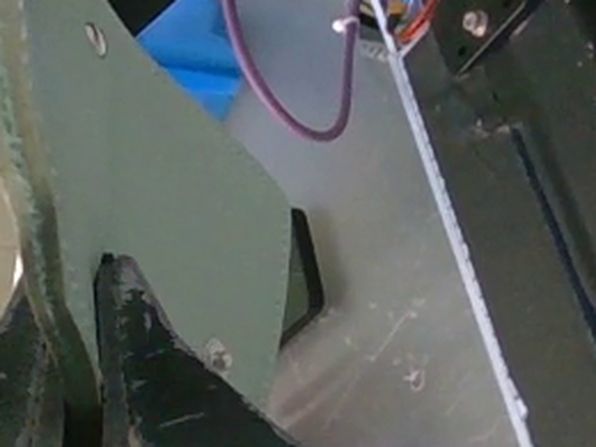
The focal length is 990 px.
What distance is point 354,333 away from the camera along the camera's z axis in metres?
0.649

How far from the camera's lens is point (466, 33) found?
56.7 centimetres

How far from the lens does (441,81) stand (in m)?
0.588

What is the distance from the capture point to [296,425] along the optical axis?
69.9 cm

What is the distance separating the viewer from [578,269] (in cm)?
49.6

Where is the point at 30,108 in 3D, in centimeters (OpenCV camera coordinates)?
(-3.1, -1.3, 11.2)

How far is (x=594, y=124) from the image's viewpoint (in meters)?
0.493

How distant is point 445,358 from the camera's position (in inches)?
22.52

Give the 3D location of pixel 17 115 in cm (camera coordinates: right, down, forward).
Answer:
(-3.3, -1.2, 11.1)

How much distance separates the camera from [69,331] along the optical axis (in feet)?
0.335

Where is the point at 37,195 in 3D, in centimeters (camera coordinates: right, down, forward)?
(-3.0, -0.3, 11.1)

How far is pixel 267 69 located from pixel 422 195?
0.752ft

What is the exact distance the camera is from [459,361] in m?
0.562
